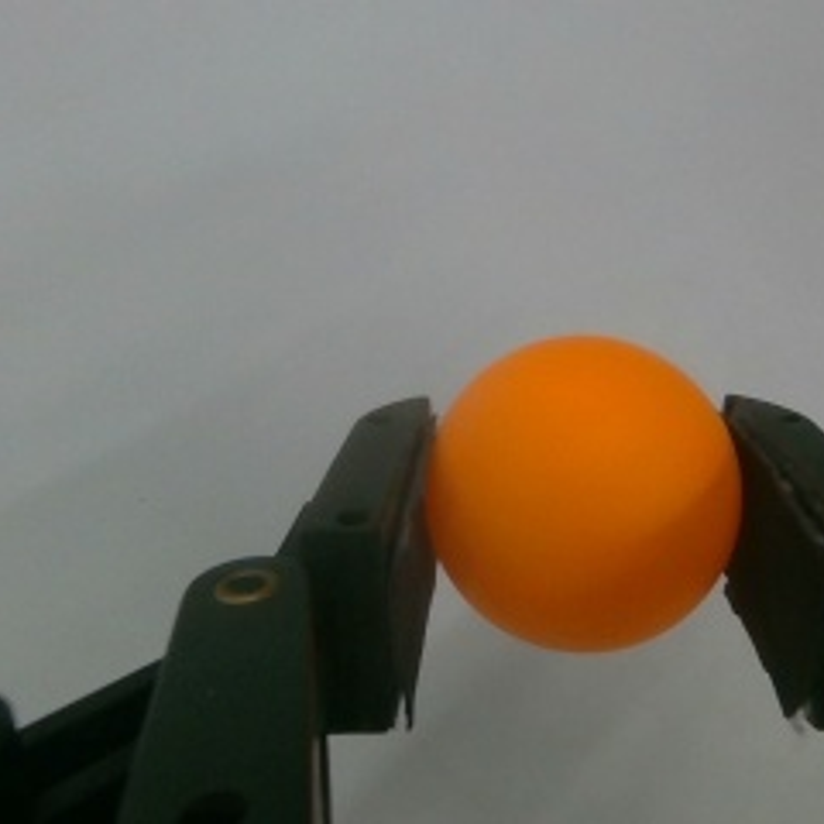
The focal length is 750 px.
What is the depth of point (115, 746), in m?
0.063
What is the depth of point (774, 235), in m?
0.250
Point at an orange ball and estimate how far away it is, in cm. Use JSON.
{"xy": [581, 492], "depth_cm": 7.6}
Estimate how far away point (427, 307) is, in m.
0.205
